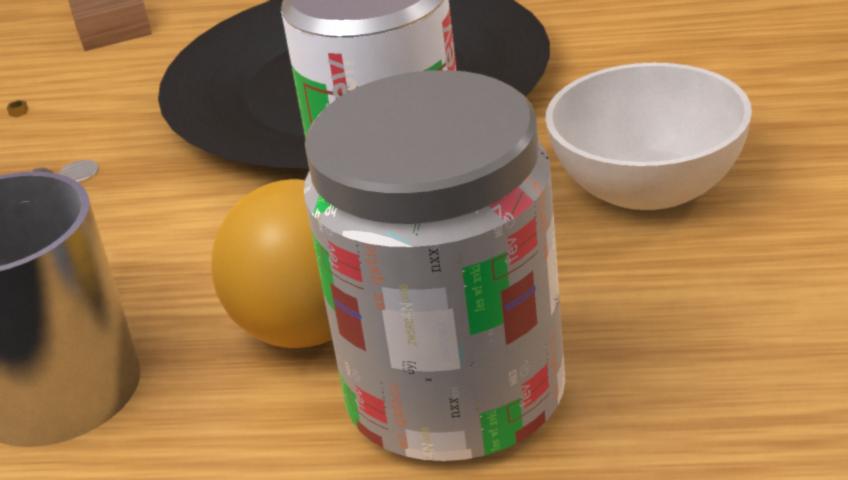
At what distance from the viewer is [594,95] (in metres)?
0.629

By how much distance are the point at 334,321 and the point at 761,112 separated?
284 millimetres

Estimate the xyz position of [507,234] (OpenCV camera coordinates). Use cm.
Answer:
(2.7, -0.2, 43.3)

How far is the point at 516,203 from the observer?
43.4 cm

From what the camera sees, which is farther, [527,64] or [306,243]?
[527,64]

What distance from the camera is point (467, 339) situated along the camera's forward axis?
0.447 meters

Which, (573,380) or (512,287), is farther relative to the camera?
(573,380)

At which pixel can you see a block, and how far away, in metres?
(109, 21), 0.794 metres

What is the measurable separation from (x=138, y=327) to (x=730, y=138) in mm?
261

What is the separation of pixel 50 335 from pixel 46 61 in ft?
1.124

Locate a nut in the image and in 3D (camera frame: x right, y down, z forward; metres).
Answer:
(17, 108), at (-0.221, -0.072, 0.738)

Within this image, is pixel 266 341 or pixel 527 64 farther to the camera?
pixel 527 64

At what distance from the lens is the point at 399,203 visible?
42.0 centimetres

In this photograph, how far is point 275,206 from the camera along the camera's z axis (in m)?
0.515

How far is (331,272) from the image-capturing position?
0.452m

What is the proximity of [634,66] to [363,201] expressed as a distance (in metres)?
0.245

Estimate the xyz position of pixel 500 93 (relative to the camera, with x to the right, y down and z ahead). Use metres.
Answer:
(0.026, -0.049, 0.458)

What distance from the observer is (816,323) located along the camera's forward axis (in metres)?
0.525

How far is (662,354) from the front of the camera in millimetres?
520
